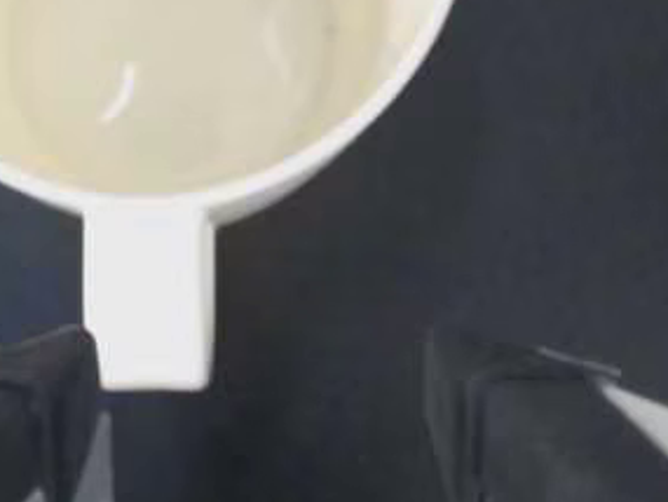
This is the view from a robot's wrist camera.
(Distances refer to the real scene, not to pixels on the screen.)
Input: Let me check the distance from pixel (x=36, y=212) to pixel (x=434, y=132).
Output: about 7.1 centimeters
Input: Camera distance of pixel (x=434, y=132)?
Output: about 26.4 centimeters
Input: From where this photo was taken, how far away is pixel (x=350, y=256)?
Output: about 26.0 centimeters
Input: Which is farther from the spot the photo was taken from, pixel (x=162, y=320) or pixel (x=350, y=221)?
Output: pixel (x=350, y=221)
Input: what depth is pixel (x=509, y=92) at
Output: about 26.6 centimeters
